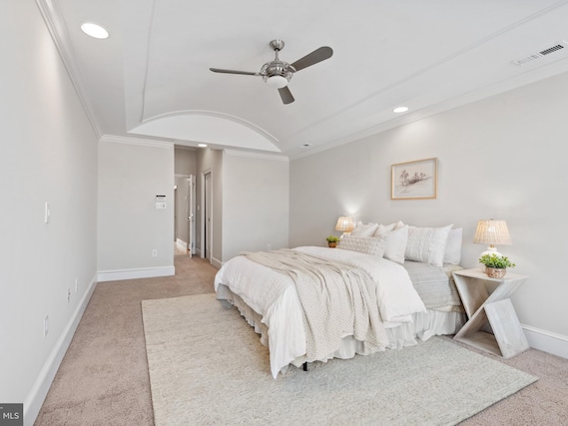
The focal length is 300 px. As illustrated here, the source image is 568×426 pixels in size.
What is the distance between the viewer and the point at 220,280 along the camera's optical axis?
3399 mm

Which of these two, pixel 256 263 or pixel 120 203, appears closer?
pixel 256 263

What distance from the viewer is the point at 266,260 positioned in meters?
3.01

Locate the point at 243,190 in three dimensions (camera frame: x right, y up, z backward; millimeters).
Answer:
(-821, 454, -5856)

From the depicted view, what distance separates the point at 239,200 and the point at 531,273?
4.45 meters

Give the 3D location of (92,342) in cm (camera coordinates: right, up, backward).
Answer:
(-171, -115, -258)

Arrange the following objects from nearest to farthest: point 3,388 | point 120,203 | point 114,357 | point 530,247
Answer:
point 3,388, point 114,357, point 530,247, point 120,203

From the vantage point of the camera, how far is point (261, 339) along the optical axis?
8.42 ft

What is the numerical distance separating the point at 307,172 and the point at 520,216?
3501 millimetres

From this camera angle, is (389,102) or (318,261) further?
(389,102)

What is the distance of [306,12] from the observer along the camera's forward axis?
7.55 ft

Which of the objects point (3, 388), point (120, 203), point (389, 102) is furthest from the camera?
point (120, 203)

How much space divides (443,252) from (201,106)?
12.3ft

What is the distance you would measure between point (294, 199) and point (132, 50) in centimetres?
410

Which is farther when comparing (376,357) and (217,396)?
(376,357)

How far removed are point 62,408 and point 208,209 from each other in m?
5.28

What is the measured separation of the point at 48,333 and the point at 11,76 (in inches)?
63.6

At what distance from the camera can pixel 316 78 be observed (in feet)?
10.8

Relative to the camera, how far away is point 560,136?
2.60 m

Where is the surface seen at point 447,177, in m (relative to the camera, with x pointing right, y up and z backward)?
(1.85, 0.41, -3.43)

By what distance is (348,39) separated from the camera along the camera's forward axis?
261 cm

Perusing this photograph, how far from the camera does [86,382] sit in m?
1.99

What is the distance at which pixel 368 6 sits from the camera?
7.25 feet
